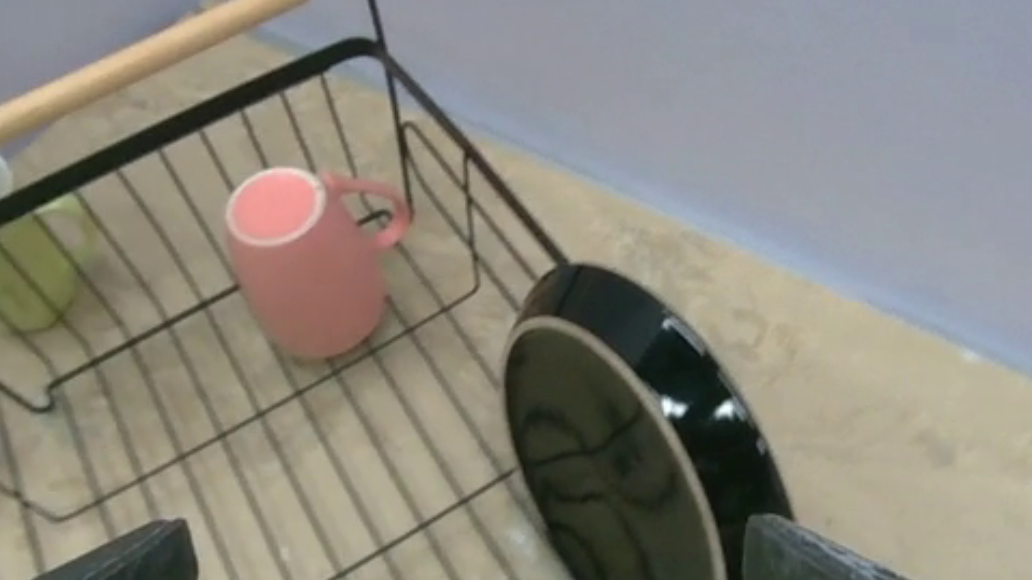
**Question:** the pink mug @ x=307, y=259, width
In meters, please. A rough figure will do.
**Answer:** 0.10m

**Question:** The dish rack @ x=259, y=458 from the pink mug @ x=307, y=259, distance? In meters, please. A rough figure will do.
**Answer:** 0.14m

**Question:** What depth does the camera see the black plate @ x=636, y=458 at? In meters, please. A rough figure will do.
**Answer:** 0.38m

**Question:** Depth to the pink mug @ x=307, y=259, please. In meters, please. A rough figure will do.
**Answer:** 0.52m

